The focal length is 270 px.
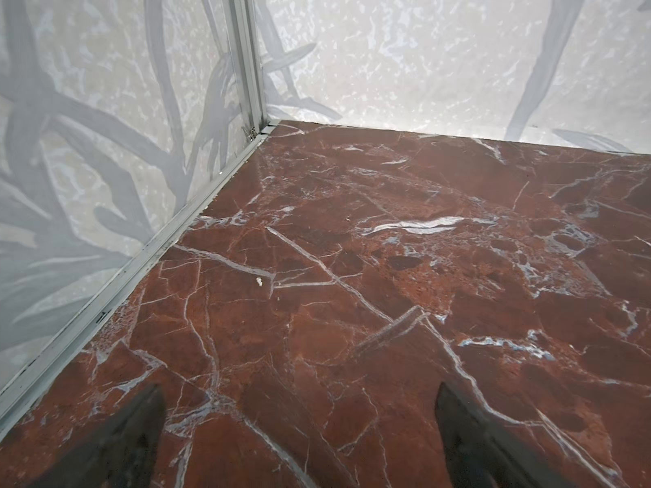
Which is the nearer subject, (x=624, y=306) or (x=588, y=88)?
(x=624, y=306)

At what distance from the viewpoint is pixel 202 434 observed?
5.90 inches

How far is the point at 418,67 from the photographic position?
38.5cm

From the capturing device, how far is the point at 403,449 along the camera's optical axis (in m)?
0.151

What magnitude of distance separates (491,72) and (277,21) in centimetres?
29.6

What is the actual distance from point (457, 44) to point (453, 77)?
0.035 m

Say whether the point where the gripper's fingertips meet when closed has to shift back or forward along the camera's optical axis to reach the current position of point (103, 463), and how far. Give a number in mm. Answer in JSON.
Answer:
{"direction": "back", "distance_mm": 31}

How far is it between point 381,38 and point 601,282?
1.136 ft

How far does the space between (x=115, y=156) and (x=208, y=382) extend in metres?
0.238

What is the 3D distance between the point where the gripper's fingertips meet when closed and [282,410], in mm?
79

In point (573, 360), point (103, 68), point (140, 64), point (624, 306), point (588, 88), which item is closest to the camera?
point (573, 360)

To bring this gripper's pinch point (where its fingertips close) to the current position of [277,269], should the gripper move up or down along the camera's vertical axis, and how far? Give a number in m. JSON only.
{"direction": "up", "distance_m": 0.030}

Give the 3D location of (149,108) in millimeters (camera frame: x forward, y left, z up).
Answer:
(289, 198, 142)

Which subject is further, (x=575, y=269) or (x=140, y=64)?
(x=140, y=64)

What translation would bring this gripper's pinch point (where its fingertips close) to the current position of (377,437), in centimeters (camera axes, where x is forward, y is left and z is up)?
(6.0, -3.8, -4.8)

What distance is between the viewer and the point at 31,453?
13.9cm

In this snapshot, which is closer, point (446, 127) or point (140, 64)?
point (140, 64)

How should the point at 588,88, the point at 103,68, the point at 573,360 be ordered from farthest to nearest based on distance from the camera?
1. the point at 588,88
2. the point at 103,68
3. the point at 573,360

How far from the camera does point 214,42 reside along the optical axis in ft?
1.188

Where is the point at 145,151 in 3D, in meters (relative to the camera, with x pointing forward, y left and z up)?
(0.294, 0.206, 0.098)

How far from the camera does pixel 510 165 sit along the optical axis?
0.340 meters

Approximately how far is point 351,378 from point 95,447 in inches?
5.38

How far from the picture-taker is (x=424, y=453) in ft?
0.492

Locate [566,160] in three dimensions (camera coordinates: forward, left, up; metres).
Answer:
(0.346, -0.277, 0.090)

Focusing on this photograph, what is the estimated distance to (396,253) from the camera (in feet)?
0.805

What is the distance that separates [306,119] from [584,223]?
1.241 ft

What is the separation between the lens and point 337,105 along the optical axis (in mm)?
442
